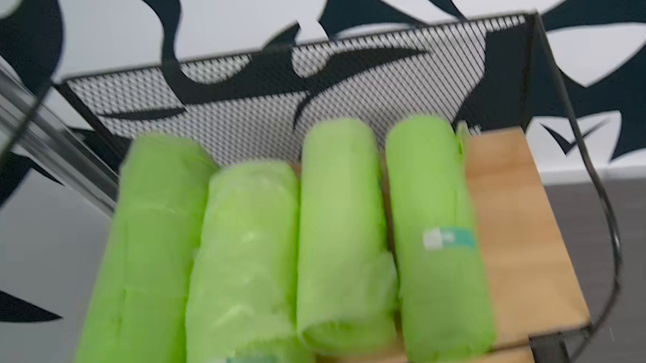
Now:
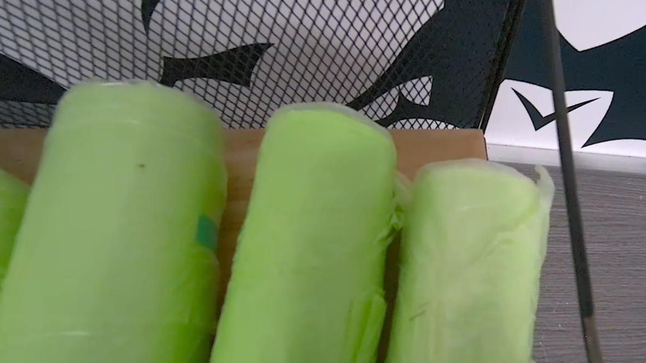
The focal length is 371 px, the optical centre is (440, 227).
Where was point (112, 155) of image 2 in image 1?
[340, 146]
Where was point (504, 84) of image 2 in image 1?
[533, 121]
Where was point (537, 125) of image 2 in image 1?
[566, 150]
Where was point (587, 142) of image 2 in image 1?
[611, 158]
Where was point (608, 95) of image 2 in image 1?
[616, 115]
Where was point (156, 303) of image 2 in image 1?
[369, 203]
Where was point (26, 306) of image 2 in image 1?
[319, 204]
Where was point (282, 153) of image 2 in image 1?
[417, 133]
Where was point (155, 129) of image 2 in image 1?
[354, 134]
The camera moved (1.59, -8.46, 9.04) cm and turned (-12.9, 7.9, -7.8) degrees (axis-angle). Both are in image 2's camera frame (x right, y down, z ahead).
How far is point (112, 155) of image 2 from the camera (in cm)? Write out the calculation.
Match in image 1: (340, 146)
Lens distortion: small
With the camera's turn undone = (340, 146) rotated by (12.9, -7.9, 7.8) degrees = (291, 27)
Shift in x = 291 − 112 = 179 px
Pixels from centre = 291 − 440 = -149 px
Depth = (focal length × move right − pixels from centre × move ahead) ÷ shift = (371 × 1.59 − (-149) × 9.04) ÷ 179 = (589.89 − (-1346.96)) ÷ 179 = 1936.85 ÷ 179 = 10.8 cm
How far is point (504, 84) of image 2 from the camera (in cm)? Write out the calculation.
Match in image 1: (533, 121)
Lens distortion: small, but non-square pixels can throw off triangulation
Estimated depth ≈ 32.9 cm
